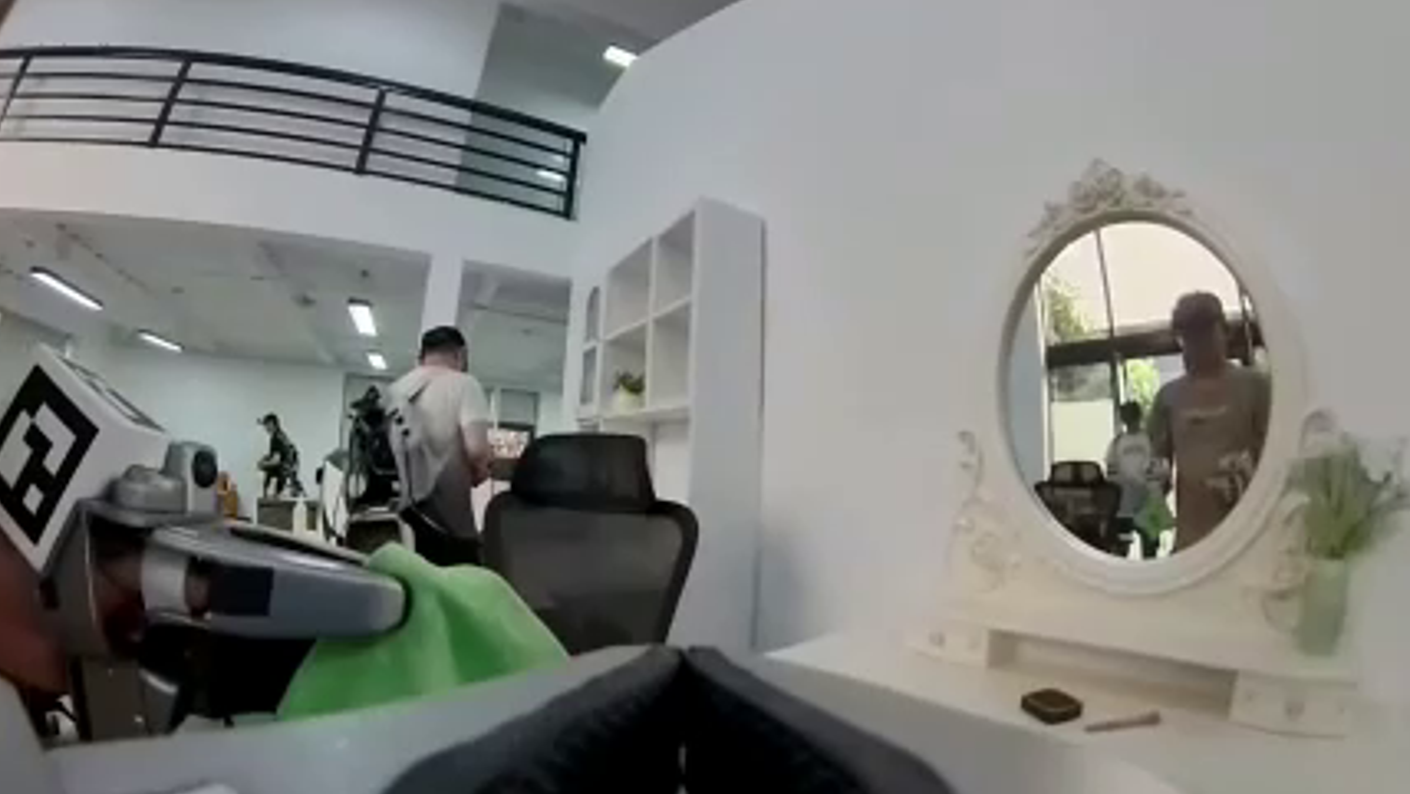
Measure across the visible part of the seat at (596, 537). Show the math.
True span ~ 50.3 cm
Edge pixels: (520, 458), (671, 615)
Apparent span = sqrt((671 - 520)**2 + (615 - 458)**2) = 218 px
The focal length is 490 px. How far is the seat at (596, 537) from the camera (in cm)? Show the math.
Distance from the camera = focal length * true span / apparent span = 490 * 50.3 / 218 = 113.1 cm
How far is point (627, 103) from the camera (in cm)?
285.1
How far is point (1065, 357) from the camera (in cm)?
78.2
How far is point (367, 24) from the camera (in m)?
2.832
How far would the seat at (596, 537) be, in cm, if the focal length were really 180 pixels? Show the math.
Distance from the camera = focal length * true span / apparent span = 180 * 50.3 / 218 = 41.5 cm
